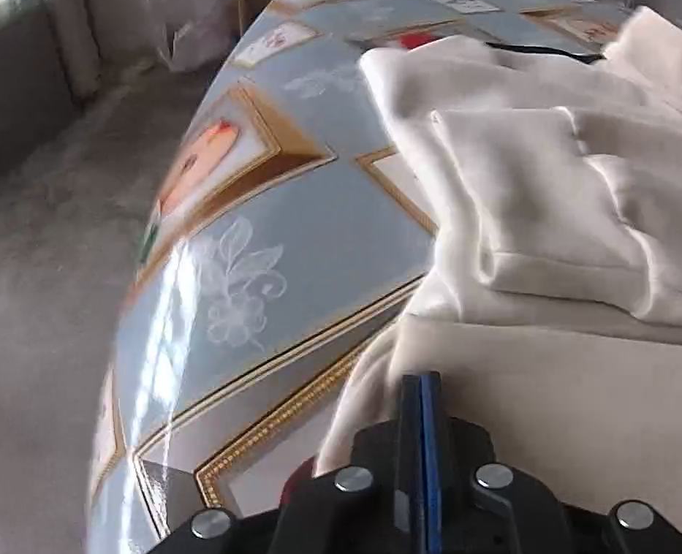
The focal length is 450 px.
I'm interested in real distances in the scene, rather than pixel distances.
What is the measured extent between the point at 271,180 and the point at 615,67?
282 millimetres

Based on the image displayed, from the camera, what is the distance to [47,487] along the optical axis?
537mm

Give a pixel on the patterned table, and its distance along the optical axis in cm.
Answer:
[262, 200], 19.1 cm

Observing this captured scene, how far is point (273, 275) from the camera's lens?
166mm

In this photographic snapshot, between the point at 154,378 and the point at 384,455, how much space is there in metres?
0.097

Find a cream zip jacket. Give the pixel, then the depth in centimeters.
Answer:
(664, 200), 16.6 centimeters

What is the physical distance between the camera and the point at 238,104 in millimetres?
255

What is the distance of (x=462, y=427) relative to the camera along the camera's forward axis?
0.326ft

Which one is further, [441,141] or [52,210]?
[52,210]

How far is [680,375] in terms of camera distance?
4.71 inches

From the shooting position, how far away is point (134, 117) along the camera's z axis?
1.084 meters

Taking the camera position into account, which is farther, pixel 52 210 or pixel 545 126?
pixel 52 210

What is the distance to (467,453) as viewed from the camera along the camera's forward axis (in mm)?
91

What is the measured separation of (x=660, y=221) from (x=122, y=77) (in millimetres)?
1507

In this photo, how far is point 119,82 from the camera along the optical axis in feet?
3.986

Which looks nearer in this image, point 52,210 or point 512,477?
point 512,477

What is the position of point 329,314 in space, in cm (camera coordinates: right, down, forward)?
(-0.4, 1.3, 15.5)

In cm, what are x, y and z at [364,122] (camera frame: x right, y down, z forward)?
(1.1, -8.0, 22.4)

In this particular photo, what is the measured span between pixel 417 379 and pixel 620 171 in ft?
0.452
